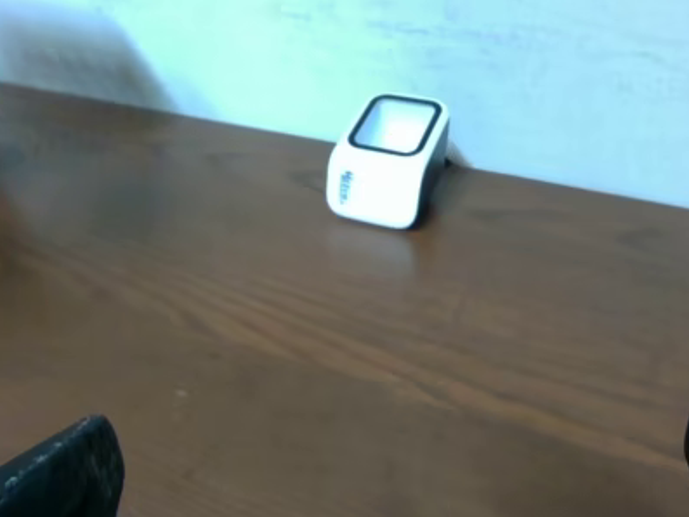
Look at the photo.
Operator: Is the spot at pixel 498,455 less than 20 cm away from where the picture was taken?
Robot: No.
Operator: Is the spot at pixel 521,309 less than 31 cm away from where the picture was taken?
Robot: No.
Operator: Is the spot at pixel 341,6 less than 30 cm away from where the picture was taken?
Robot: No.
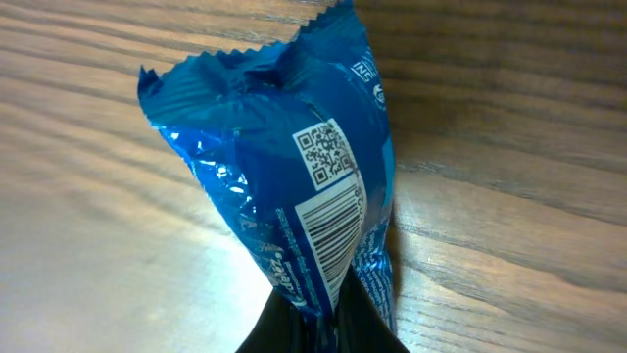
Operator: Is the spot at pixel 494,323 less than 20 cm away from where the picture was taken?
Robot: Yes.
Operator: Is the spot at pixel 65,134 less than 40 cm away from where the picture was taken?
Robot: Yes.
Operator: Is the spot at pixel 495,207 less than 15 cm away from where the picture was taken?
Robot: Yes.
